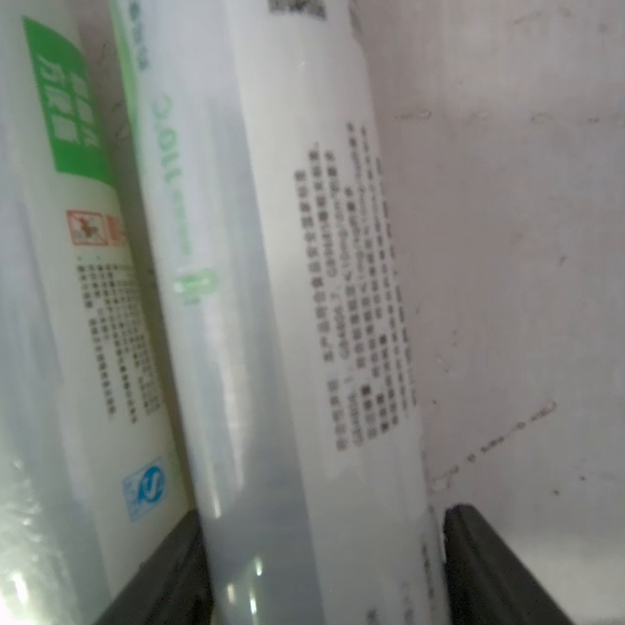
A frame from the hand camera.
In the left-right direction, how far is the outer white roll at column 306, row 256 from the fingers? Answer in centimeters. left 0.4 cm
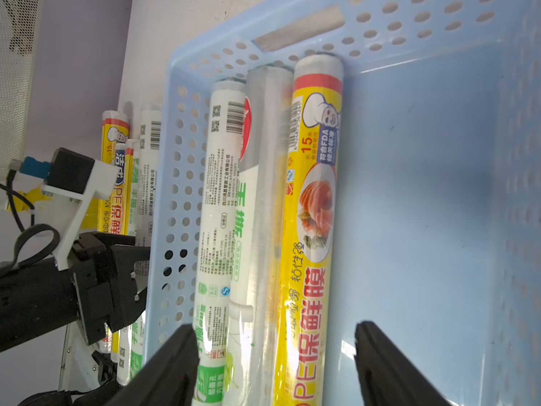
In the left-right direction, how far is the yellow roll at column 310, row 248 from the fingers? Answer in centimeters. right 2.6 cm
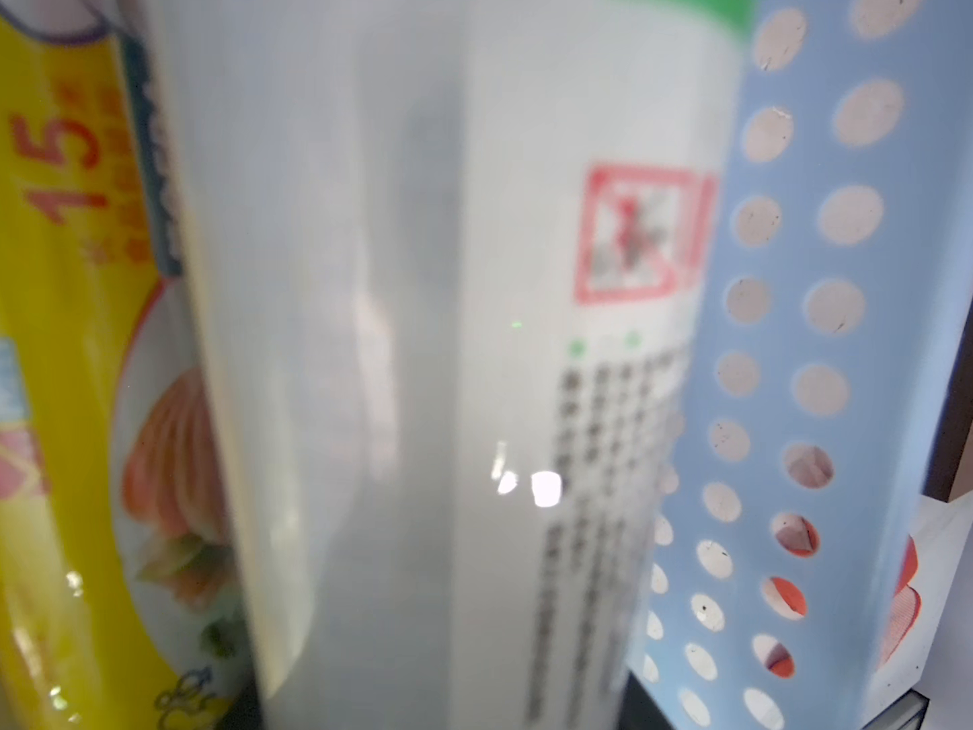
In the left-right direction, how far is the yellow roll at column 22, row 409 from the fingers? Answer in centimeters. left 5.4 cm
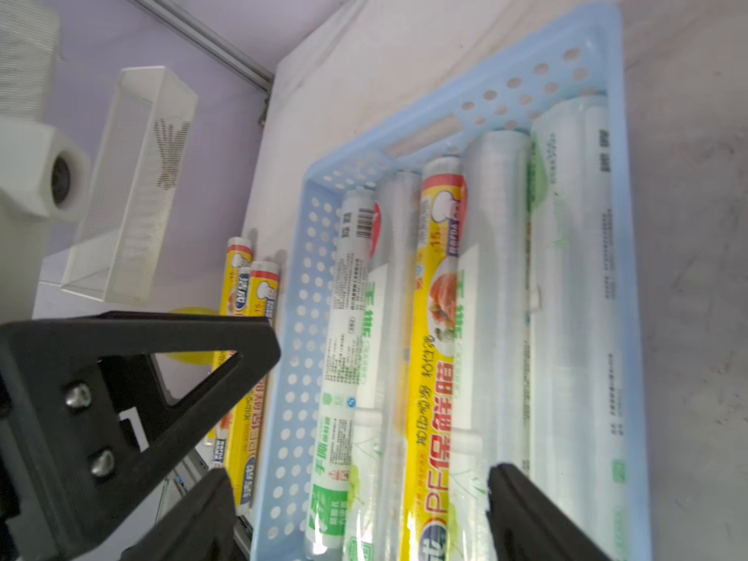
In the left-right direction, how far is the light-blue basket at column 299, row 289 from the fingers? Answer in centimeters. left 5.8 cm
